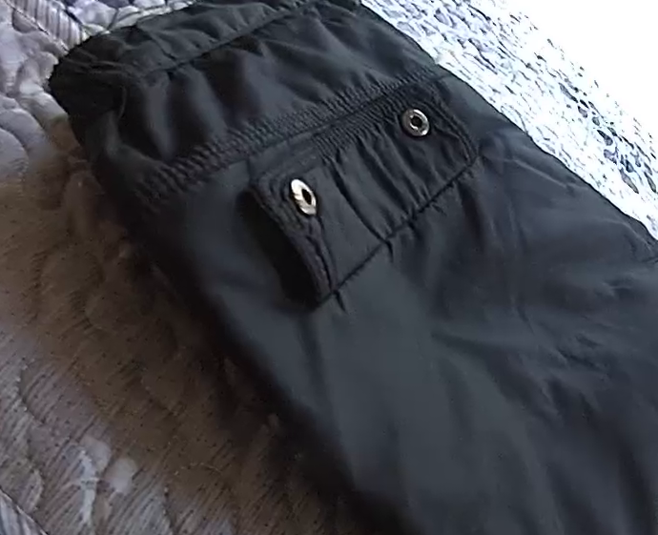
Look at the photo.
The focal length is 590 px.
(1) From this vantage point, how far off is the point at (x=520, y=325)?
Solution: roughly 0.224 m
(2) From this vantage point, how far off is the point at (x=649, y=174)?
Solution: roughly 0.543 m
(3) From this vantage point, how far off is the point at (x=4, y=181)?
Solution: roughly 0.191 m
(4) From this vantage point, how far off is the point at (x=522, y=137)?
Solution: roughly 0.273 m
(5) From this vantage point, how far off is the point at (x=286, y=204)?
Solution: roughly 0.171 m
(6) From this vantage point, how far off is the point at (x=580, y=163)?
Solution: roughly 0.441 m
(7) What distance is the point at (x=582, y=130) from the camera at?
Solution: roughly 0.506 m
